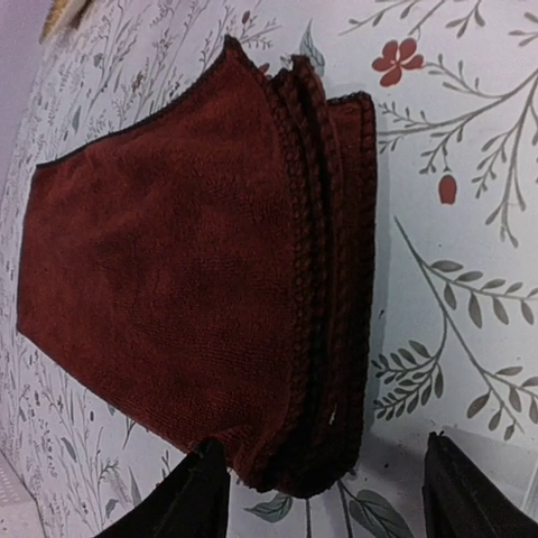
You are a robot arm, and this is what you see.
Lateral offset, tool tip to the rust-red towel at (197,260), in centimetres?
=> Approximately 4.6 centimetres to the left.
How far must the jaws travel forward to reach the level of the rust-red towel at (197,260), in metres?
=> I'd say 0.057 metres.
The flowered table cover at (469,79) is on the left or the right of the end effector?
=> Right, I think.
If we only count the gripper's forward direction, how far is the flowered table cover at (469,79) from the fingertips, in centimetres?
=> About 5.2 centimetres.
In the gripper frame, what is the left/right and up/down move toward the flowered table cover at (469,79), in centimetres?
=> Go 4.2 centimetres to the right and 9.4 centimetres up.
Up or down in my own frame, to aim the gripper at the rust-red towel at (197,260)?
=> In the gripper's own frame, the vertical direction toward the rust-red towel at (197,260) is up.
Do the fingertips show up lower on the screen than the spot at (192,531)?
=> No.
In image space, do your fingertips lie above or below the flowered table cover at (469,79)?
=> In the image, the fingertips are below the flowered table cover at (469,79).
